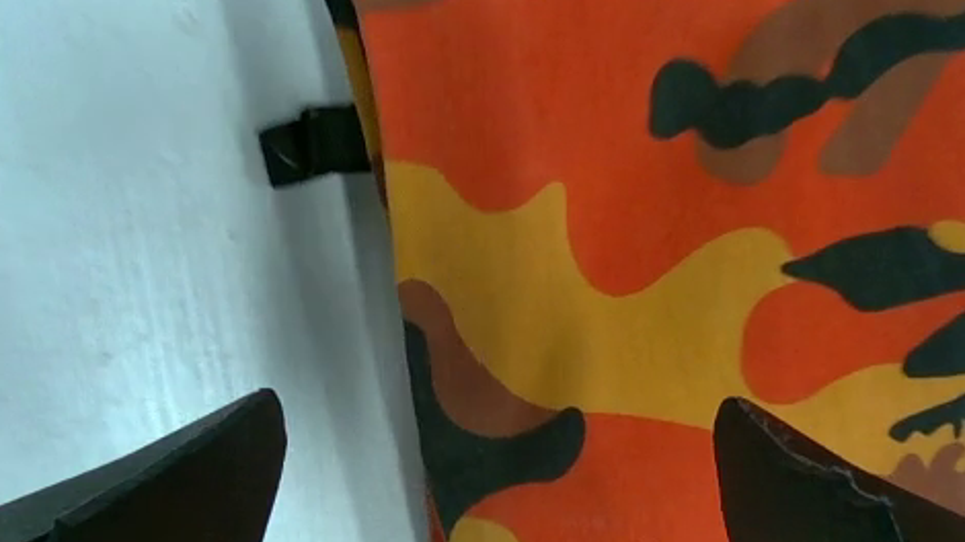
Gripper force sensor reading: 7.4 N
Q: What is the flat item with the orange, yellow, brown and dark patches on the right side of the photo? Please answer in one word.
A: Fabric
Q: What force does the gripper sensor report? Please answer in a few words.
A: 7.4 N
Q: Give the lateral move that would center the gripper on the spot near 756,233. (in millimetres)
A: right: 64
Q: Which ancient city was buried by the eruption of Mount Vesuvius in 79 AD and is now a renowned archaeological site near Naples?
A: The city was Pompeii, although nearby Herculaneum was also buried.
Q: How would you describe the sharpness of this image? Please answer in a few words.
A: Soft and slightly blurry
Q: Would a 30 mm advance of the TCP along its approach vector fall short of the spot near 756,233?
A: yes
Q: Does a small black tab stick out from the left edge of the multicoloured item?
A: Yes, a small black tab protrudes from its left edge.
